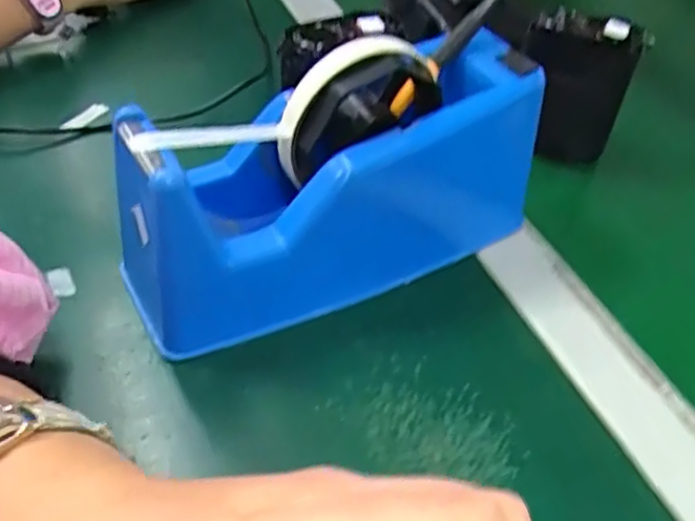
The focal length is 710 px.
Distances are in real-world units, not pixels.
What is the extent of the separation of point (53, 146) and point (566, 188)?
75.7 cm

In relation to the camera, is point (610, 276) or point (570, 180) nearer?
point (570, 180)

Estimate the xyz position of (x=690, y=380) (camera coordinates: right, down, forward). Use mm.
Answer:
(543, 191, 1135)

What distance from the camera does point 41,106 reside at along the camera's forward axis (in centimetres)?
44.2

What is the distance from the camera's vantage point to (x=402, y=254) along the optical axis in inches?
13.64

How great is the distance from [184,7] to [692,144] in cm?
74.8

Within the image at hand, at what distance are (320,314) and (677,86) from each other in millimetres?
804

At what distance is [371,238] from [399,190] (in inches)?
1.05

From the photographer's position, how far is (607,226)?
1.068 m

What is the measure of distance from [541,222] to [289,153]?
0.780 metres

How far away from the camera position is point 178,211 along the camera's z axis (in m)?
0.267

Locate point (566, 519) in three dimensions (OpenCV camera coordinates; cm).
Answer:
(8.4, 10.0, 27.4)

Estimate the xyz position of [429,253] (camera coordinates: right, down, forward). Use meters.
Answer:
(0.041, -0.003, 0.357)

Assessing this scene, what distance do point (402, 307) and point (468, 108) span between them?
0.324 ft

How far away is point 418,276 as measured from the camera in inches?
14.22

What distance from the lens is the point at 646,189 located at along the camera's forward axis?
103.8 centimetres

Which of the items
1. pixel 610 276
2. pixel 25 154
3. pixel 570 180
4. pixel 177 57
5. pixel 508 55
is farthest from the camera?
pixel 610 276

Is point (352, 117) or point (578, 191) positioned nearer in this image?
point (352, 117)

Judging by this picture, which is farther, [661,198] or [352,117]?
[661,198]

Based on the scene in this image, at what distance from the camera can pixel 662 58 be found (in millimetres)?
926

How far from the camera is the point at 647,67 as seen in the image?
0.930 metres

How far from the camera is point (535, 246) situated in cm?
38.7

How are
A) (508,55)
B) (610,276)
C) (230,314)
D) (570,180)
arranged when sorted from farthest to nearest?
(610,276) → (570,180) → (508,55) → (230,314)
